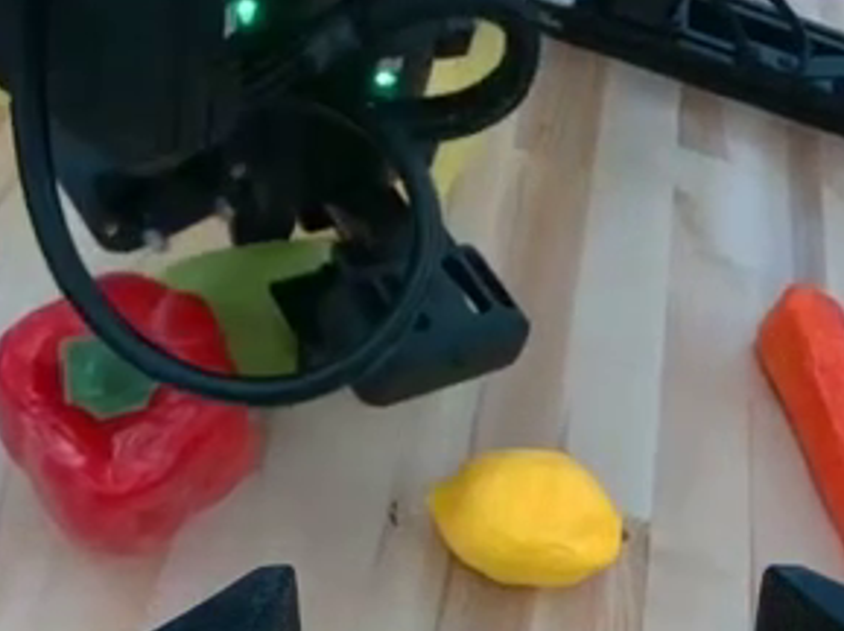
A pointer held at the red pepper at pixel <132, 465> should indicate the lemon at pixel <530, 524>. Which way in the image does it aim horizontally, right or left? right
If a caption for this image read 'the lemon is on the left, the red pepper at pixel <132, 465> is on the right', would the caption contain an error? yes
